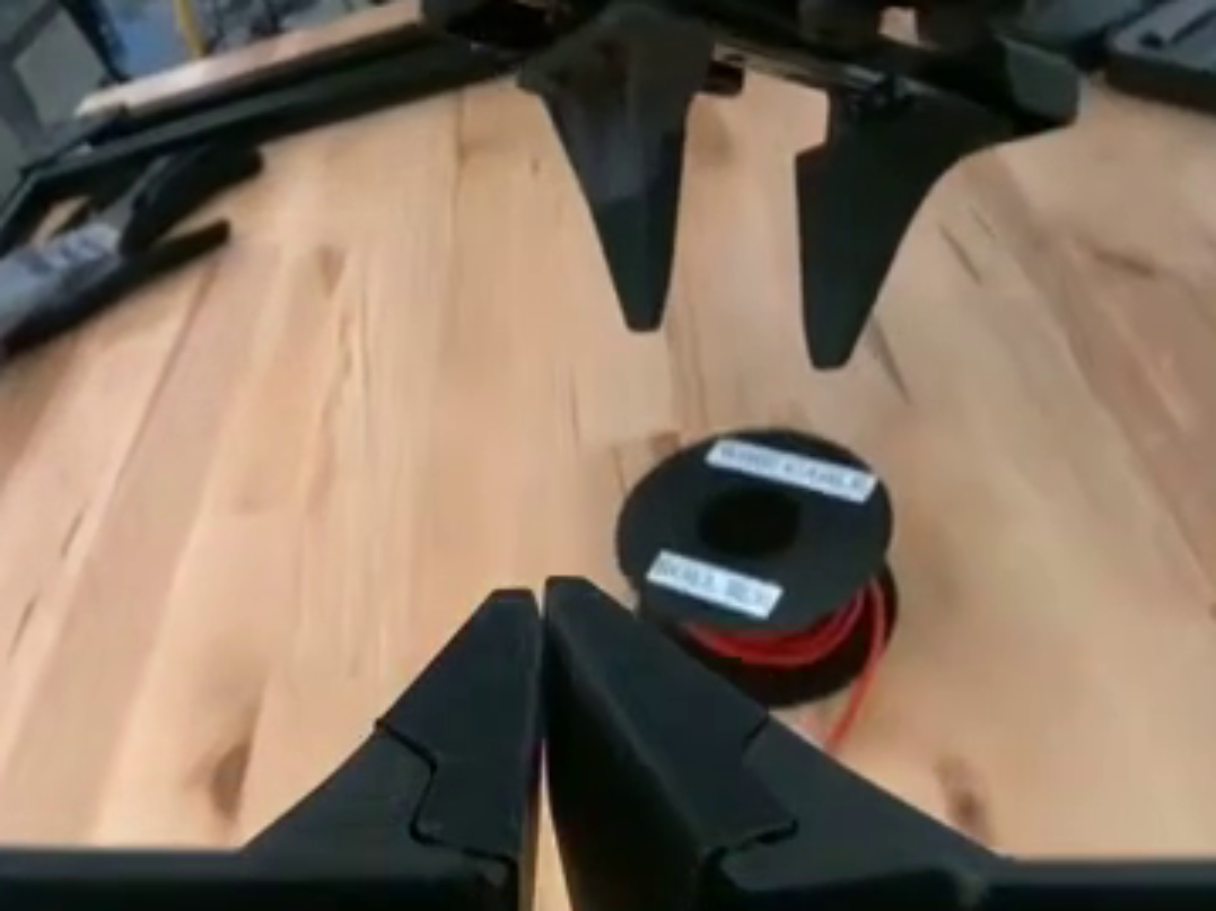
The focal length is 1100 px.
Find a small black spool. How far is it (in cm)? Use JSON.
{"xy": [726, 509], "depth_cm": 28.3}
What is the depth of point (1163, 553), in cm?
27.3
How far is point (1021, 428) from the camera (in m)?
0.317
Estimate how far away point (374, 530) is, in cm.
37.1
